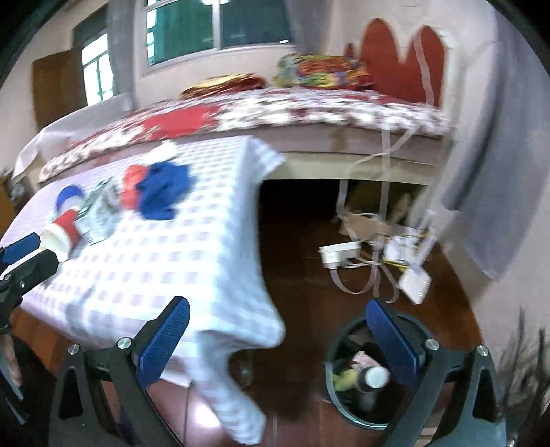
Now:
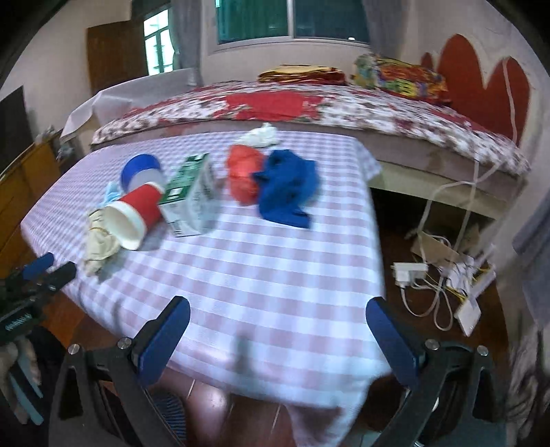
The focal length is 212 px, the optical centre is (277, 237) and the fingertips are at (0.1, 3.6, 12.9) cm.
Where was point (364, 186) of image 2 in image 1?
[237, 176]
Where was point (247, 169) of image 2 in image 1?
[133, 183]
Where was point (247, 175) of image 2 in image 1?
[133, 188]
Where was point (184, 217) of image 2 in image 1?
[92, 227]
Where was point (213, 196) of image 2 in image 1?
[117, 210]
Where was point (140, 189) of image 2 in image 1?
[65, 213]
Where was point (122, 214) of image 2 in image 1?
[53, 233]
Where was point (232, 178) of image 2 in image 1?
[125, 192]
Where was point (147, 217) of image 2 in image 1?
[70, 233]
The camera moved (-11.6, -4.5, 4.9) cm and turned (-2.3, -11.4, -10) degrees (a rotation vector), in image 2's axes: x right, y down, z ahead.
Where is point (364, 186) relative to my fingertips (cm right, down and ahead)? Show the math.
Same point in image 1: (237, 176)
Lens distortion: too large to triangulate
Estimated depth ≈ 29.8 cm
Right of the camera ≈ 13.3 cm
Down from the camera ≈ -7.8 cm
Offset = (right, down, depth) - fingertips = (13.3, -7.8, 29.8) - (0.1, 3.6, 12.9) = (13.2, -11.4, 16.9) cm
Is that point where the fingertips would close? no
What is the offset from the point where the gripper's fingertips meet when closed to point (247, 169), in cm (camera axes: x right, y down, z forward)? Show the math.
Same point in image 1: (133, 183)
Lens distortion: too large to triangulate
Estimated depth ≈ 26.1 cm
Right of the camera ≈ -3.9 cm
Down from the camera ≈ -8.8 cm
Offset = (right, down, depth) - fingertips = (-3.9, -8.8, 26.1) - (0.1, 3.6, 12.9) = (-4.0, -12.4, 13.2) cm
Is that point where the fingertips would close? no
